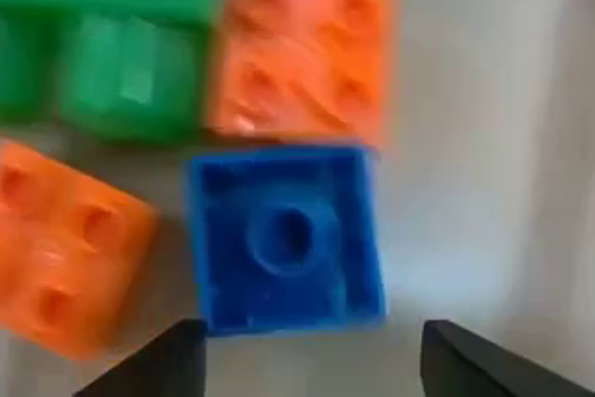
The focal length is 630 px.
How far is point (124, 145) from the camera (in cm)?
13.3
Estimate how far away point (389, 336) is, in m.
0.132
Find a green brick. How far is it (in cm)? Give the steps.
Location: (131, 62)
Edges: (60, 73), (202, 86)
Span in the image = √((202 - 60)² + (86 - 73)²) = 143 px
Real span ≈ 2.6 cm
Distance from the camera = focal length · real span / span in the image = 630 · 2.6 / 143 = 11.5 cm
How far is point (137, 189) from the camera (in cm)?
13.3
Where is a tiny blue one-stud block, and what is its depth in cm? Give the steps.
Location: (282, 212)
Edges: (275, 148), (295, 328)
Span in the image = √((295 - 275)² + (328 - 148)²) = 181 px
Real span ≈ 3.2 cm
Distance from the camera = focal length · real span / span in the image = 630 · 3.2 / 181 = 11.1 cm
